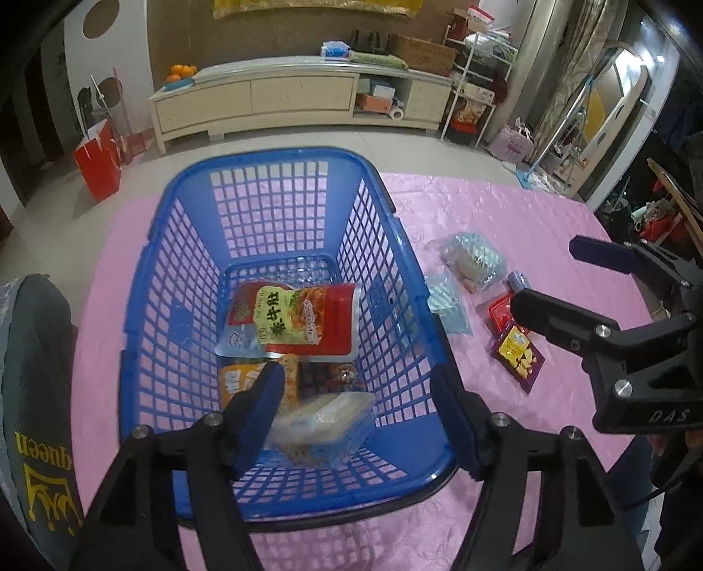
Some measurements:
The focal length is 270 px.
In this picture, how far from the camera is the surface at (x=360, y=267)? 22.9 cm
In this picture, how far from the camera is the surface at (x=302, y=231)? 27.2 cm
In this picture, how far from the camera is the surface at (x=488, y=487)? 4.8 cm
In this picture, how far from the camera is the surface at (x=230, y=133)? 117.7 cm
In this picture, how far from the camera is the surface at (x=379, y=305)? 19.5 cm
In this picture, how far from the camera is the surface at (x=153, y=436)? 5.9 cm
